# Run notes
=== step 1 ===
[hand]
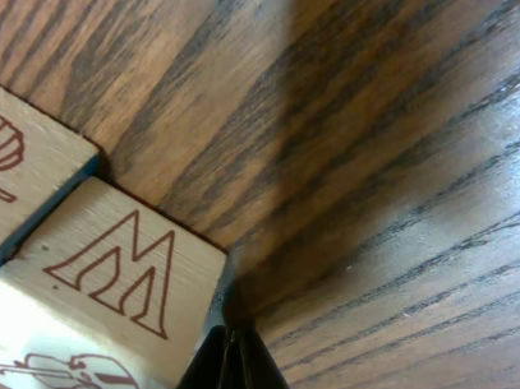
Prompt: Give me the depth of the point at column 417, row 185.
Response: About 67 millimeters from the camera.

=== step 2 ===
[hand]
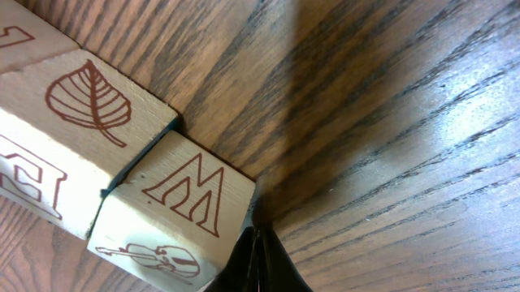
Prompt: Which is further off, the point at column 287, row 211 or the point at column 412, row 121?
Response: The point at column 287, row 211 is the farther one.

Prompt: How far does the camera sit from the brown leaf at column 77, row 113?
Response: It's 60 millimeters away.

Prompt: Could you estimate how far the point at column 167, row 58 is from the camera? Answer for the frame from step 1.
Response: 62 millimeters, roughly.

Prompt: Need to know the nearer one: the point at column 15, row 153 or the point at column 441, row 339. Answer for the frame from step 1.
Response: The point at column 15, row 153 is the nearer one.

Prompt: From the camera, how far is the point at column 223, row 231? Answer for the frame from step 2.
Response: 67 millimeters from the camera.

